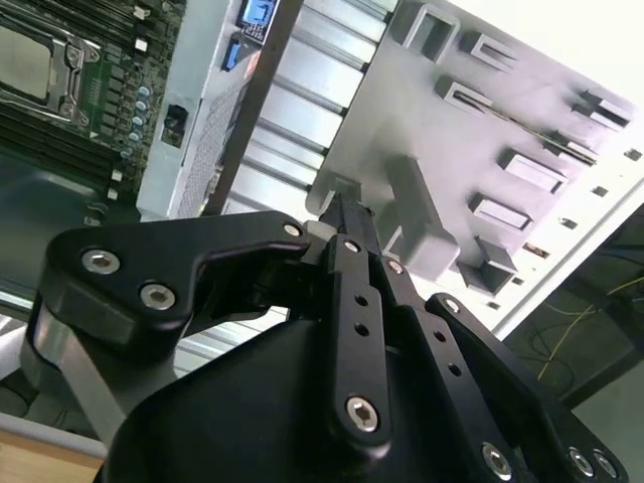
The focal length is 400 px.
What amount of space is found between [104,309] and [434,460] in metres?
0.064

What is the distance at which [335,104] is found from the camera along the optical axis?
1.114ft

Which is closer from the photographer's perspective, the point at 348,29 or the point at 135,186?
the point at 348,29

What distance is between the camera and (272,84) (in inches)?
13.09

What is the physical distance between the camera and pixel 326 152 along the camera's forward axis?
363mm

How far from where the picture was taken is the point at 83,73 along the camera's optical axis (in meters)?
0.313

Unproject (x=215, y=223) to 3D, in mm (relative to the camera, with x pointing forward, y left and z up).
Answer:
(102, 27, 4)

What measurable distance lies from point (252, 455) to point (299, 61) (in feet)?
1.041

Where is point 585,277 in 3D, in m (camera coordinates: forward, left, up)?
(1.376, -0.922, -0.135)

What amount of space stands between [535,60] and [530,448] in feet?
1.028

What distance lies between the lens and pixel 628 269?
1.349 meters

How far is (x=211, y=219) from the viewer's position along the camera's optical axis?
0.336ft

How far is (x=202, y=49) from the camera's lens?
0.165m

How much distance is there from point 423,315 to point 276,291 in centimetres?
4.1

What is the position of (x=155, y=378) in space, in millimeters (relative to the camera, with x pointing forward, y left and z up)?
(71, 30, -25)

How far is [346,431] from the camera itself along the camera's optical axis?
2.39 inches

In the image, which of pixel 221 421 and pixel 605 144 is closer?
pixel 221 421

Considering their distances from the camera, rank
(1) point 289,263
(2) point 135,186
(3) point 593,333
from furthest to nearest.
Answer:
(3) point 593,333 → (2) point 135,186 → (1) point 289,263

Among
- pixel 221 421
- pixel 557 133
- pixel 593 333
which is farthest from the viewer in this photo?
pixel 593 333

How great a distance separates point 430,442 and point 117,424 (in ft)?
0.180

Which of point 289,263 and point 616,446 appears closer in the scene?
point 289,263

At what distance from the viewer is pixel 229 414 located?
0.206 feet

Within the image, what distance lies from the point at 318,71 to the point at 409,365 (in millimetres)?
287
